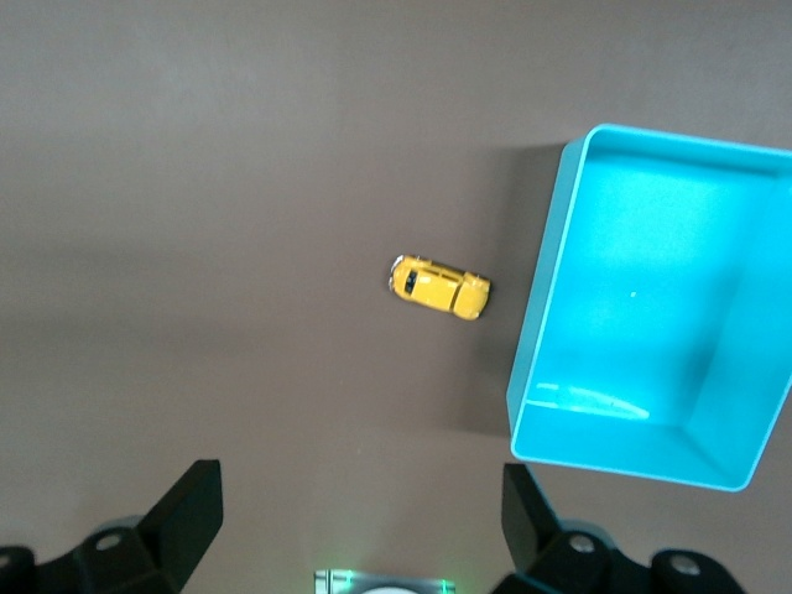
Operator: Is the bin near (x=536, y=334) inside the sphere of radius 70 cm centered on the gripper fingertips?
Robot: yep
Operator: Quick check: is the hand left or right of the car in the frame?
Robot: left
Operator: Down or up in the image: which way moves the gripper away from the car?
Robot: down
